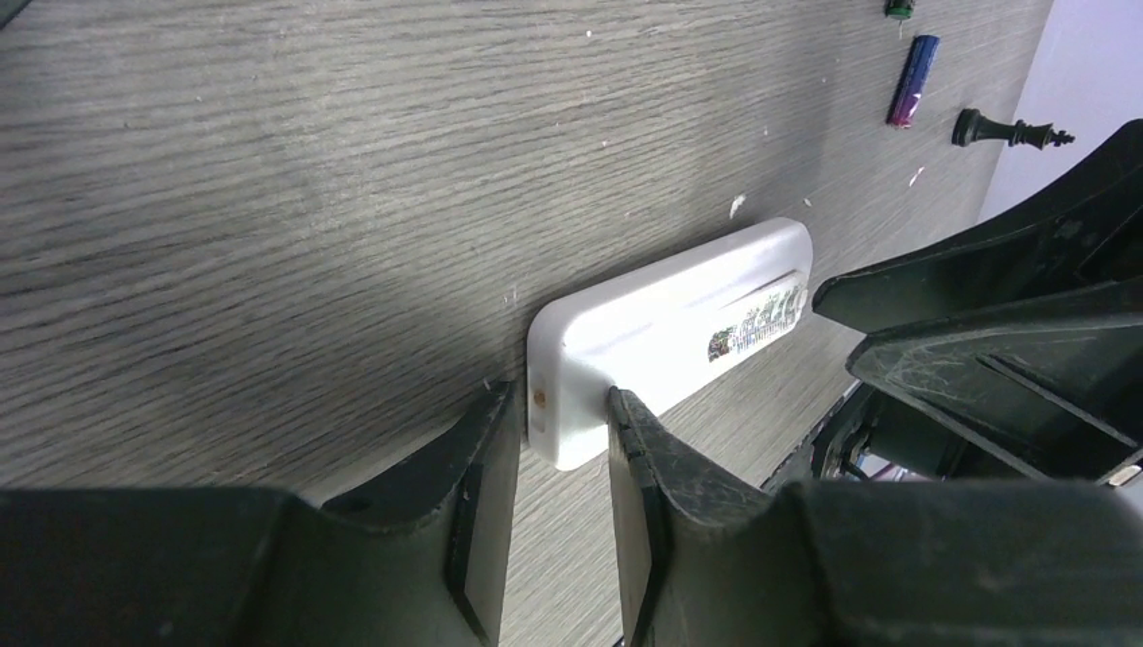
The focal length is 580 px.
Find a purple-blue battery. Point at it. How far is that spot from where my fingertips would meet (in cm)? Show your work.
Where the fingertips would meet: pixel (559, 397), depth ≈ 14.9 cm
Purple-blue battery: pixel (922, 54), depth ≈ 28.0 cm
Forward = object depth − fingertip depth = 28.0 − 14.9 = 13.1 cm
Right of the fingertips ≈ 17.4 cm
Down from the fingertips ≈ -15.0 cm
Straight-line distance = √(forward² + right² + down²) = √(13.1² + 17.4² + (-15.0)²) = 26.4 cm
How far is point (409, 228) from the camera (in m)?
0.12
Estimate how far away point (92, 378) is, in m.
0.08
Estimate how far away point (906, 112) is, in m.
0.29
